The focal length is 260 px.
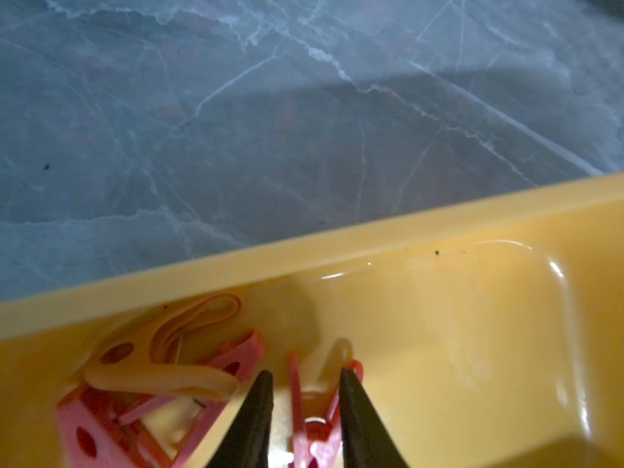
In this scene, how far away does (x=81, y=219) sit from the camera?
106mm

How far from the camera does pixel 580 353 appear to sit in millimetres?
126

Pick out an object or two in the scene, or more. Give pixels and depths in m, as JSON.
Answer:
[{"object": "upright red clothespin", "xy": [316, 441], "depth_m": 0.105}, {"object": "orange clothespin", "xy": [163, 365], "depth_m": 0.090}]

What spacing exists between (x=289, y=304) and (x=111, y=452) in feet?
0.25

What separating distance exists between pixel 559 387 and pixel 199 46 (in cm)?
22.4

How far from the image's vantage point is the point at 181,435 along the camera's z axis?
0.10 meters

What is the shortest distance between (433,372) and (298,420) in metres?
0.06

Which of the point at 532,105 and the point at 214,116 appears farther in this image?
the point at 532,105

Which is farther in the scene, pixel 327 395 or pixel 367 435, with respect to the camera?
pixel 327 395

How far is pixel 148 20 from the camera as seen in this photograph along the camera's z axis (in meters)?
0.11

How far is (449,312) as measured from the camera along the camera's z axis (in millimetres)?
122

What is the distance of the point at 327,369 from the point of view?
0.11 m

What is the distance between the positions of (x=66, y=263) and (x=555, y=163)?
9.13 inches

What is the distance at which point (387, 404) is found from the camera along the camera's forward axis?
118mm

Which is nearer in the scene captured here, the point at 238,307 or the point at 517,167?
the point at 238,307

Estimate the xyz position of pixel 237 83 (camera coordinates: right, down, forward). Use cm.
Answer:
(-3.3, -6.2, 11.5)

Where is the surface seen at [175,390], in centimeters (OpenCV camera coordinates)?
(-4.6, 4.9, 8.8)

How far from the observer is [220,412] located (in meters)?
0.10
